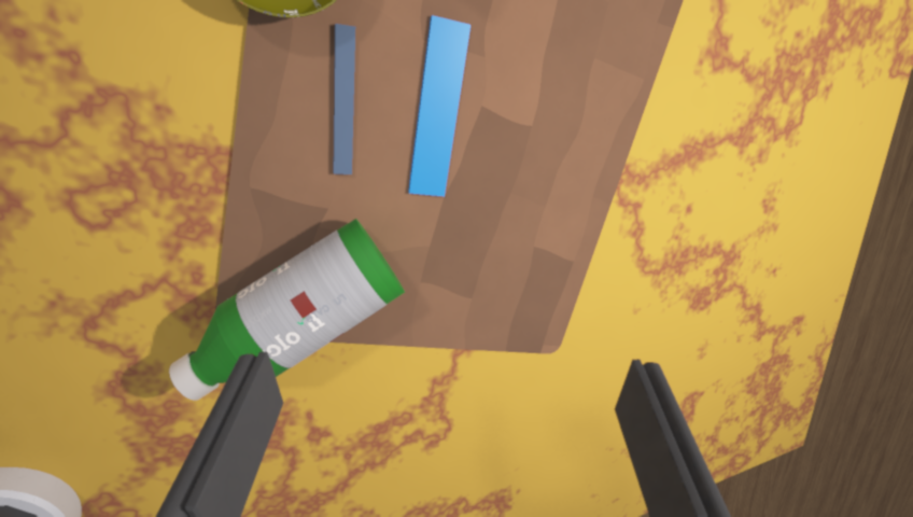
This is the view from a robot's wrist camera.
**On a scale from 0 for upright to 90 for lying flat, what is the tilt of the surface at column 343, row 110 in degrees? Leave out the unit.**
90

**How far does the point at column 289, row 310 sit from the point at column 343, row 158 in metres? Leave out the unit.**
0.110

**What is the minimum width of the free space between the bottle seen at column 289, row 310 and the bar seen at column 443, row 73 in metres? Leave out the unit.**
0.043

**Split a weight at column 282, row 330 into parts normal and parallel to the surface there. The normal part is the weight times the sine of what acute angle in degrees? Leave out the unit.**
78

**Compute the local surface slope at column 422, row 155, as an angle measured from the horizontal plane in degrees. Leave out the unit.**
0

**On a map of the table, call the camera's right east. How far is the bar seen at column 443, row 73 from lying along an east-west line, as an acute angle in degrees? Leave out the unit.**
80

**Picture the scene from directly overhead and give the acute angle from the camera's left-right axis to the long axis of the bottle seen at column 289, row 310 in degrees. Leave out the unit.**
28

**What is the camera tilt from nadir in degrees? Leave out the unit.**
29

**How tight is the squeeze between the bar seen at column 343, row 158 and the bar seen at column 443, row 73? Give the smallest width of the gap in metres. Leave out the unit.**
0.043

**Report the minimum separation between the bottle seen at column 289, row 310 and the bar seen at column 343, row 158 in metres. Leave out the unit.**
0.031

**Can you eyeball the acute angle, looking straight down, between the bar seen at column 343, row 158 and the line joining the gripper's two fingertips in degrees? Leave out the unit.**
85

